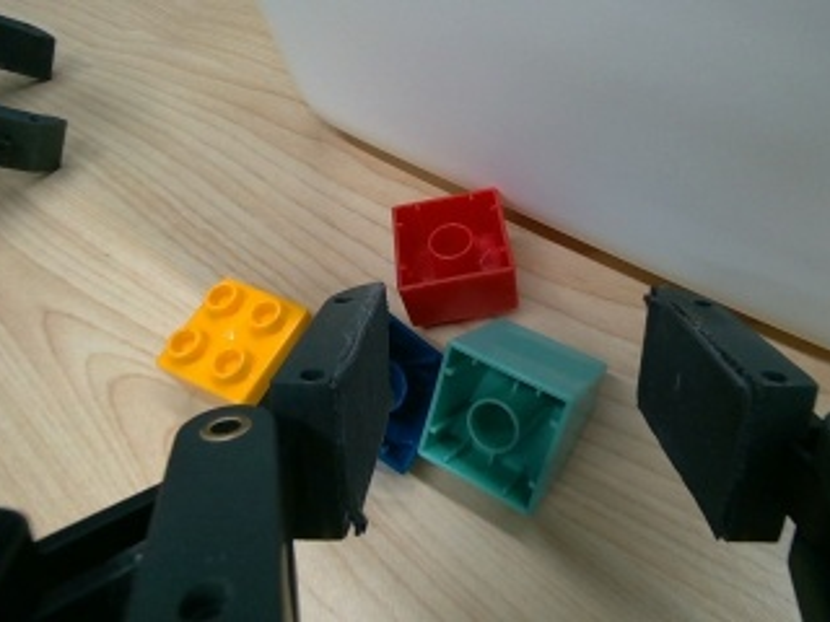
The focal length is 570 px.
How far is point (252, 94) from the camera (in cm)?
25.0
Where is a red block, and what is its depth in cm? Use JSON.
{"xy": [455, 257], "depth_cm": 15.4}
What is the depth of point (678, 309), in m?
0.09
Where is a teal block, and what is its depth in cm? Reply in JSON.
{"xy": [512, 405], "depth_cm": 12.8}
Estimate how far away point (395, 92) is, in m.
0.17
